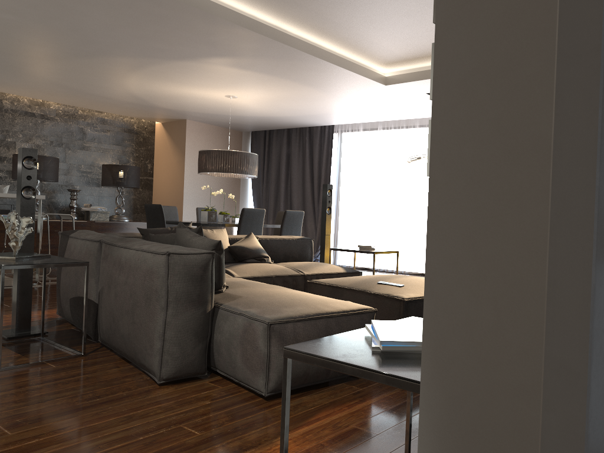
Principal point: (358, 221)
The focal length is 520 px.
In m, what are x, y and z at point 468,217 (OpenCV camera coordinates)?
(0.15, -0.01, 0.73)

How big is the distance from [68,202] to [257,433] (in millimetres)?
7755

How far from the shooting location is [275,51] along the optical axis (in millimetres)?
5112

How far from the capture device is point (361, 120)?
8427 mm

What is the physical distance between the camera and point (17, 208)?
3.52m

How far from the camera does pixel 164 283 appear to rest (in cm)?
260

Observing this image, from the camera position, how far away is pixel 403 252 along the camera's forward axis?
28.7ft

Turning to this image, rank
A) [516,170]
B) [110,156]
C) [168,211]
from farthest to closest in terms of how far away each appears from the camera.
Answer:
[110,156] → [168,211] → [516,170]

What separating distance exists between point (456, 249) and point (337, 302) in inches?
89.1

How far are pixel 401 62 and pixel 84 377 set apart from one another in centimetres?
458

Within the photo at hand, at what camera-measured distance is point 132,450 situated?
190 cm

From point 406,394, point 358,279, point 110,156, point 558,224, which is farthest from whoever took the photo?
point 110,156

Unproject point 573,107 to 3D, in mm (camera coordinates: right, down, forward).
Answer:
(139, -74, 338)

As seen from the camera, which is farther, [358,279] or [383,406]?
[358,279]

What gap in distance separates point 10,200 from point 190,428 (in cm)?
735

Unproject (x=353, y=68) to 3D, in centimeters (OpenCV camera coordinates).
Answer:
(-6, -168, 572)

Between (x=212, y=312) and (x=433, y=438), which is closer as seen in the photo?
(x=433, y=438)

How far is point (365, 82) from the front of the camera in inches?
242

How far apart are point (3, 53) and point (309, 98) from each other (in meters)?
3.48

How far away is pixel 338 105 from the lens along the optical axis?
292 inches

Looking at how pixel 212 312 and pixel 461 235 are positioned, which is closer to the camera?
pixel 461 235

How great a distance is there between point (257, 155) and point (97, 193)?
3484 mm

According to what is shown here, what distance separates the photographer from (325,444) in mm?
2017
